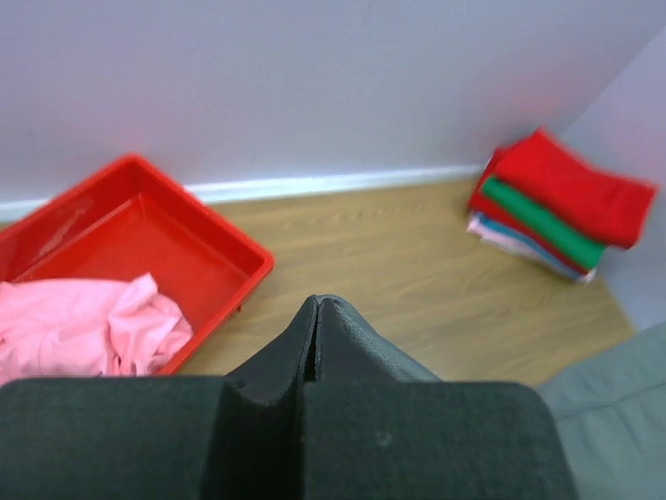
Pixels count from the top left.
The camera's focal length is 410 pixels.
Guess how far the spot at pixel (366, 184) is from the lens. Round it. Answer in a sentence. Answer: Along the camera's viewing axis, the spot at pixel (366, 184) is 80 centimeters out.
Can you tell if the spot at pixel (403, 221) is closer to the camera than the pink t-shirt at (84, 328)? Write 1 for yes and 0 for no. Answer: 0
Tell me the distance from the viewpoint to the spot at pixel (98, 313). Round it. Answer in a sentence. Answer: The camera sees the spot at pixel (98, 313) at a depth of 52 centimeters.
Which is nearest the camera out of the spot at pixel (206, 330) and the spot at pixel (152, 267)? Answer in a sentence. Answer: The nearer to the camera, of the spot at pixel (206, 330) and the spot at pixel (152, 267), is the spot at pixel (206, 330).
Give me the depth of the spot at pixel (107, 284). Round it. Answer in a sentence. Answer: Relative to the camera, the spot at pixel (107, 284) sits at a depth of 57 centimeters.
